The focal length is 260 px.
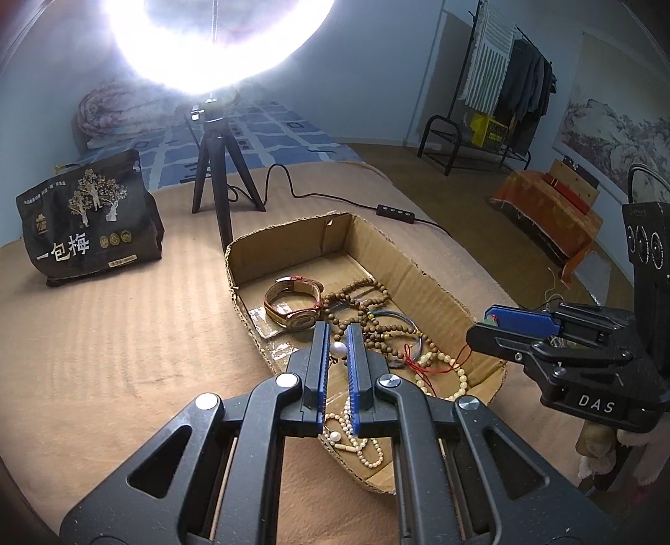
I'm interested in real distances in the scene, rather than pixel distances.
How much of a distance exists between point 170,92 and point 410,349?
43.91 inches

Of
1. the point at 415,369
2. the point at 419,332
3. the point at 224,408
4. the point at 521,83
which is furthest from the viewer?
the point at 521,83

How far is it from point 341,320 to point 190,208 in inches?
12.74

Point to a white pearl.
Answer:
(337, 349)

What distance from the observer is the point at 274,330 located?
0.822 feet

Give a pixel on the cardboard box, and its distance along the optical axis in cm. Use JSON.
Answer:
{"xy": [435, 289], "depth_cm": 25.8}

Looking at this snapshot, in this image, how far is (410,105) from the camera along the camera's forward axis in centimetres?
176.3

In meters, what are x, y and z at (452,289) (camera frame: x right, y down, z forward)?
(0.168, 0.036, 0.345)

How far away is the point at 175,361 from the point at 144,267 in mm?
156

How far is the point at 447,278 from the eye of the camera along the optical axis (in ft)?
1.175

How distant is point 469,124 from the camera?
1.807m

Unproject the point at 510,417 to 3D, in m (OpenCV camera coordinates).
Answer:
(0.203, 0.177, 0.207)

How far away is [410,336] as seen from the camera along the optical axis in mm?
272

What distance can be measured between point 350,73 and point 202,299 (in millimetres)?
1762

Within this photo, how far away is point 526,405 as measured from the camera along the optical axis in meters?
0.218

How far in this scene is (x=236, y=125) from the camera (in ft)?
2.687

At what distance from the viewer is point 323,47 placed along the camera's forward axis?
119.0 cm

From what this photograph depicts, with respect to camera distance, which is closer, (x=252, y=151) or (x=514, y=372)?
(x=514, y=372)

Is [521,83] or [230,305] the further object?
[521,83]
